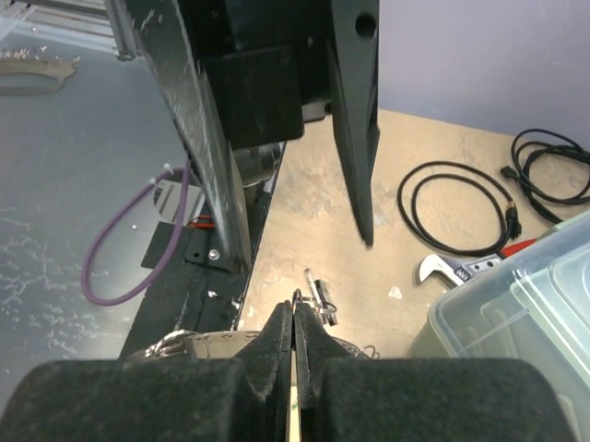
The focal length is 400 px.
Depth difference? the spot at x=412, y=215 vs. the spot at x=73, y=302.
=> 11.7 cm.
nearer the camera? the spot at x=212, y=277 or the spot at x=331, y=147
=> The spot at x=212, y=277.
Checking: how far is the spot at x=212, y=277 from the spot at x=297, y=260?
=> 10.7 cm.
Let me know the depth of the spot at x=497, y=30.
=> 57.1 cm.
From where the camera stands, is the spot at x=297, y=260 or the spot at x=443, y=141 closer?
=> The spot at x=297, y=260.
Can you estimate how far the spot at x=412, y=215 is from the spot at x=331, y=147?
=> 16.3 cm.
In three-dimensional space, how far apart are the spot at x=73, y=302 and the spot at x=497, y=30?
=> 66.3 cm.
